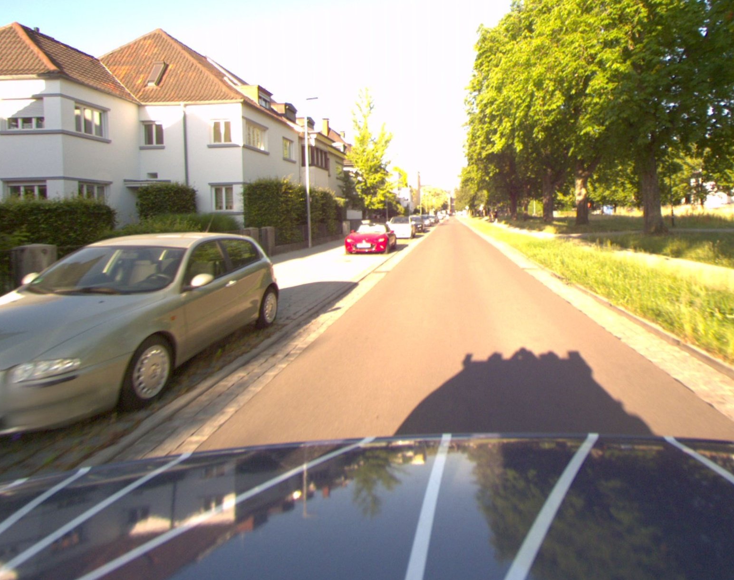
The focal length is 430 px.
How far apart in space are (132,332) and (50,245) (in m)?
10.9

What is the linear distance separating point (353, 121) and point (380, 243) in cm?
2434

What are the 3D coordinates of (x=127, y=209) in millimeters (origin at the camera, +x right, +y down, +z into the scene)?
(-10379, -3734, 21275)

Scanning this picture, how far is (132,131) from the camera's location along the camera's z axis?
21207mm

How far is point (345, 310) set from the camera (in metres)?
8.39

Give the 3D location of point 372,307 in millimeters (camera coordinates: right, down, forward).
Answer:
(168, 311, 8417)

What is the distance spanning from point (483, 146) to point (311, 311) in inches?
1176

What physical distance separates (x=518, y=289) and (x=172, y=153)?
18441mm

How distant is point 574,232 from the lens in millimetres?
23702

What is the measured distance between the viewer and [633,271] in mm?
7613

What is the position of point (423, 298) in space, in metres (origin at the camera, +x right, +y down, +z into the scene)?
(1.20, 0.16, 8.85)

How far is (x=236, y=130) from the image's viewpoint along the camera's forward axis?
20.6m

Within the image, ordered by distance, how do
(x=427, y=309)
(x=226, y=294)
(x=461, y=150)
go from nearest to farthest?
(x=226, y=294), (x=427, y=309), (x=461, y=150)

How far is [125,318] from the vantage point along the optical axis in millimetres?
4349

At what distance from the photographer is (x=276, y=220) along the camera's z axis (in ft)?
59.4

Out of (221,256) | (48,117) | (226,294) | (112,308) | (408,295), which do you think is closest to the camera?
(112,308)

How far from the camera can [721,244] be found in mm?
11468

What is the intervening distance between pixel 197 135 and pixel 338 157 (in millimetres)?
17730

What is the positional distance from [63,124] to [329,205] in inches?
461

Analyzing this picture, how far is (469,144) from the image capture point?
1452 inches

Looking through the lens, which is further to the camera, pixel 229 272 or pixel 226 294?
pixel 229 272

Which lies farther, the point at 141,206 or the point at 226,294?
the point at 141,206

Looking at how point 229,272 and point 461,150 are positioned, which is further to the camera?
point 461,150
